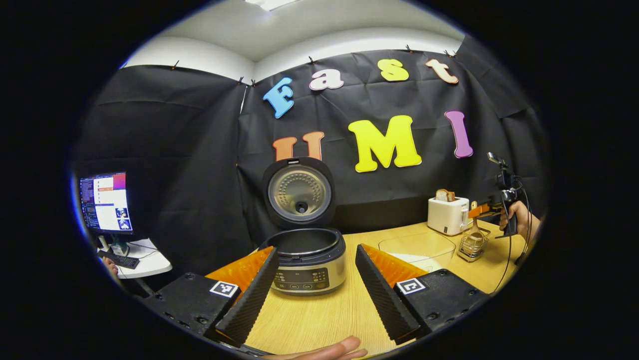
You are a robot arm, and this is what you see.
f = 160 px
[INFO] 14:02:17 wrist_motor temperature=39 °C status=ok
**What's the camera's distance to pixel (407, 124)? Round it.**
25 inches

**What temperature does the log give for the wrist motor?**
39 °C

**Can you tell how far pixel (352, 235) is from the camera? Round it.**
29 inches

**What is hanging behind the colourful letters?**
Black cloth sheeting is hung on the wall behind them.

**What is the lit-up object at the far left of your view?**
A computer monitor

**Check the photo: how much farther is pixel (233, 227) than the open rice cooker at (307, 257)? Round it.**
22 inches

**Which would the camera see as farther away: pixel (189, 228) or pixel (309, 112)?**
pixel (309, 112)

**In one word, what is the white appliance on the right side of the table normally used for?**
Toasting

